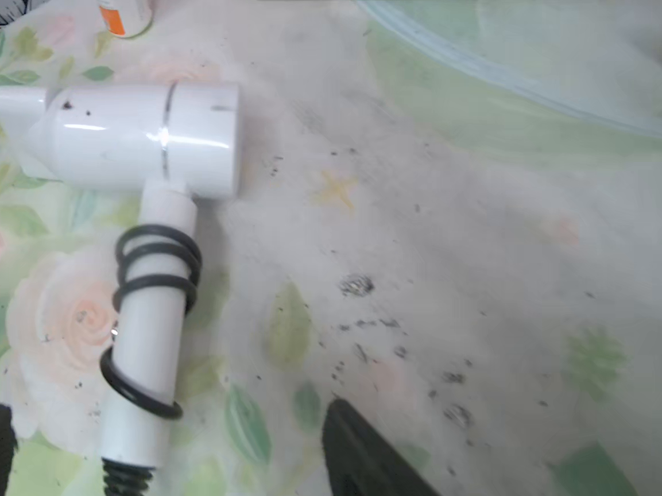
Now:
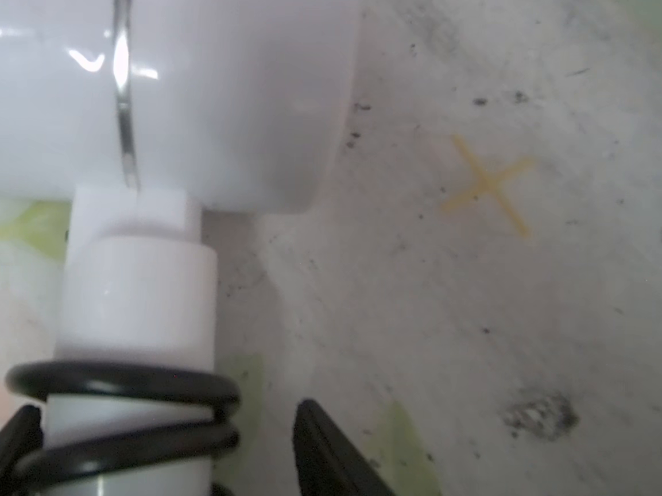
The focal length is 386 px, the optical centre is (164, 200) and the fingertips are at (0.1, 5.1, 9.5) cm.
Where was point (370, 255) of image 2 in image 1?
[281, 221]
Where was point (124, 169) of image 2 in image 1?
[164, 173]
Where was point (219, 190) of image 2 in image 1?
[203, 180]
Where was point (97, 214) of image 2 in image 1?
[153, 187]
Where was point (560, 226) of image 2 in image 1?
[368, 205]
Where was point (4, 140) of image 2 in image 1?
[125, 164]
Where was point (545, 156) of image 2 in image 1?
[363, 176]
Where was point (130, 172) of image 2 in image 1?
[166, 174]
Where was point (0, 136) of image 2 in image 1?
[123, 163]
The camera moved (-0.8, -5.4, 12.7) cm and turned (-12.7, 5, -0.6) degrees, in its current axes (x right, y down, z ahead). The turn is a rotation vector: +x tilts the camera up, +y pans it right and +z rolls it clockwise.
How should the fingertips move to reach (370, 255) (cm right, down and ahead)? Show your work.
Same point in image 1: (281, 221)
Lens distortion: small
Corrected for the turn = (281, 221) rotated by (12.7, -5, 0.6) degrees = (246, 136)
Shift in x = 246 − 370 = -124 px
Pixels from centre = 246 − 164 = 82 px
Depth = (focal length × move right − pixels from centre × move ahead) / shift = (386 × (-0.8) − 82 × 12.7) / (-124) = (-308.8 − 1041.4) / (-124) = -1350.2 / (-124) = 10.9 cm
Right of the camera = (x − centre x) × depth / focal length = (370 − 164) × 10.9 / 386 = 5.8 cm
Down from the camera = (y − centre y) × depth / focal length = (255 − 200) × 10.9 / 386 = 1.6 cm
From the fingertips = (right, down, depth) − fingertips = (5.8, 1.6, 10.9) − (0.1, 5.1, 9.5) = (5.7, -3.5, 1.4) cm
Between the fingers? no
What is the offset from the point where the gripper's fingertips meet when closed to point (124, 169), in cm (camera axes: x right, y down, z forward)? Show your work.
Same point in image 1: (164, 173)
Lens distortion: small
Corrected for the turn = (164, 173) rotated by (12.7, -5, 0.6) degrees = (130, 84)
Shift in y = 84 − 169 = -85 px
Pixels from centre = 84 − 200 = -116 px
Depth = (focal length × move down − pixels from centre × move ahead) / shift = (386 × (-5.4) − (-116) × 12.7) / (-85) = (-2084.4 − (-1473.2)) / (-85) = -611.2 / (-85) = 7.2 cm
Right of the camera = (x − centre x) × depth / focal length = (124 − 164) × 7.2 / 386 = -0.7 cm
Down from the camera = (y − centre y) × depth / focal length = (169 − 200) × 7.2 / 386 = -0.6 cm
From the fingertips = (right, down, depth) − fingertips = (-0.7, -0.6, 7.2) − (0.1, 5.1, 9.5) = (-0.8, -5.7, -2.3) cm
Between the fingers? no
